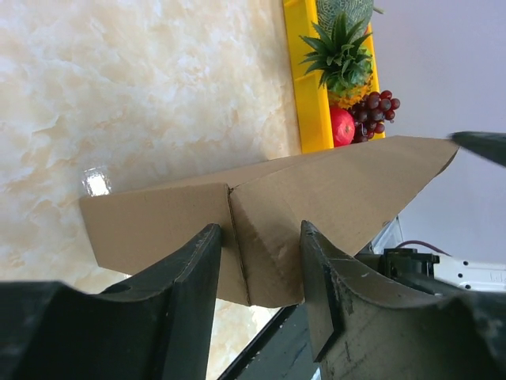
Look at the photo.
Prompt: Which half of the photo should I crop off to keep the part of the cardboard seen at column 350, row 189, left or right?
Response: Left.

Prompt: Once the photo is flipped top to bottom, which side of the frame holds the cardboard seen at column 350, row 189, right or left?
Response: Right.

